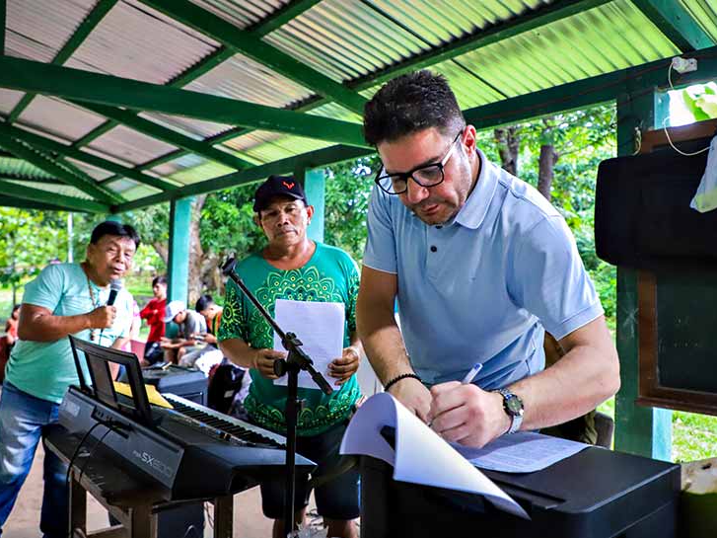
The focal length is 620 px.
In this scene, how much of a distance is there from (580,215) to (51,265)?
7227mm

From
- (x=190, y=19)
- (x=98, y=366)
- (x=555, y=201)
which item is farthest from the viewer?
(x=555, y=201)

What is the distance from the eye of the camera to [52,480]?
3023 mm

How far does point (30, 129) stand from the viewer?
311 inches

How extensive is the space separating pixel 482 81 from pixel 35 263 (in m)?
13.5

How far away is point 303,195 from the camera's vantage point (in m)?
2.64

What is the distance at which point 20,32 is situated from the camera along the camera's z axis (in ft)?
17.0

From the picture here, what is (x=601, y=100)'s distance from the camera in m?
2.96

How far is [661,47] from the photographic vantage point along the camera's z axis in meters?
2.70

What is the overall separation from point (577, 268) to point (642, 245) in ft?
4.89

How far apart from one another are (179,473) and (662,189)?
204cm

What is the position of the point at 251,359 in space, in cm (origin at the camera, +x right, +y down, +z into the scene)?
(-40, 34, 235)

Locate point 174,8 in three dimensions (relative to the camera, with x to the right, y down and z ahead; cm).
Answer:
(-115, -162, 389)

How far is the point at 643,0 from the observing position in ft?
7.86

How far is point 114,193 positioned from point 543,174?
6371mm

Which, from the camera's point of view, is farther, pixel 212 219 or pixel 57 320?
pixel 212 219

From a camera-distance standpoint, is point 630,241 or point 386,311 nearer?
point 386,311

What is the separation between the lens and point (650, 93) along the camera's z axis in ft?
8.90

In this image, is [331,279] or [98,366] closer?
[98,366]

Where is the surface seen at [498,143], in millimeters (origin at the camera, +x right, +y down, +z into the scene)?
(1667, -1490, 7434)

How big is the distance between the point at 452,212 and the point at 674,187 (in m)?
1.51

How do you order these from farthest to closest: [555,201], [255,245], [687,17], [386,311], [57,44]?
[255,245]
[555,201]
[57,44]
[687,17]
[386,311]

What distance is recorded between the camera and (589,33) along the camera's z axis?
2820 millimetres
